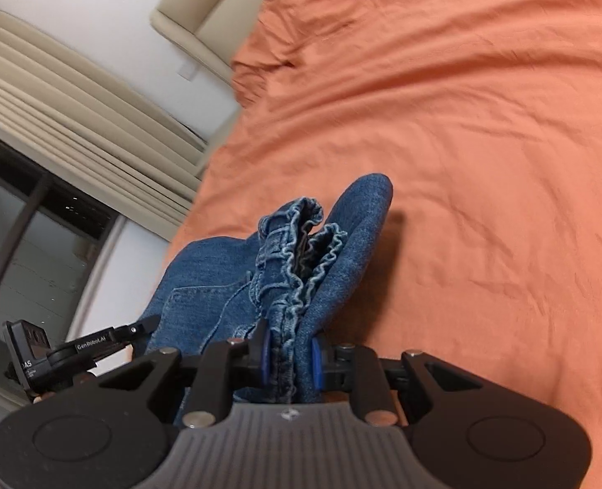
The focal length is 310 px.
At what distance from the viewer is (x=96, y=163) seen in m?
1.113

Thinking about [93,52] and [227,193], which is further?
[93,52]

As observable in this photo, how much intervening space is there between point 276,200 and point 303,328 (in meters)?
0.283

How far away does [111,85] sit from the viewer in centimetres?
129.0

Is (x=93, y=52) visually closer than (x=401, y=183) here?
No

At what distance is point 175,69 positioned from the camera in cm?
131.3

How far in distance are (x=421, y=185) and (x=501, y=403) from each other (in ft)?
0.670

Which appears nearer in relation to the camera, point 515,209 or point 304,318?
point 304,318

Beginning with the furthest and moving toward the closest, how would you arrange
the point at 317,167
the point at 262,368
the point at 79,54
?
1. the point at 79,54
2. the point at 317,167
3. the point at 262,368

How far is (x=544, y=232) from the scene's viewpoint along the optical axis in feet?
0.459

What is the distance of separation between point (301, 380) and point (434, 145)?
21.5 centimetres

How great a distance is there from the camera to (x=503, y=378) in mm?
124

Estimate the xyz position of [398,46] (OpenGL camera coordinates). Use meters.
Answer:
(0.134, 0.271, -0.350)

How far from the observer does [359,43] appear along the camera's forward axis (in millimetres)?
456

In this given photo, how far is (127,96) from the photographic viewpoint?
53.22 inches

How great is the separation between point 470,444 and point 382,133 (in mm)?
300

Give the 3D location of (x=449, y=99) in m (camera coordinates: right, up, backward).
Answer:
(0.138, 0.135, -0.244)

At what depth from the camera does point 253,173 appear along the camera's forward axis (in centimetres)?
46.7

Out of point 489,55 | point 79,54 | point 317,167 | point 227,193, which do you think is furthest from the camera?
point 79,54

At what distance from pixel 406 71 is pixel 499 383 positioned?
1.010ft

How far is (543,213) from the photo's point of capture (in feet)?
0.474

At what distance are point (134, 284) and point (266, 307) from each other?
1.340m

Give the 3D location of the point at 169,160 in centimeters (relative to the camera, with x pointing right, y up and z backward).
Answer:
(-62.7, 40.8, -137.4)
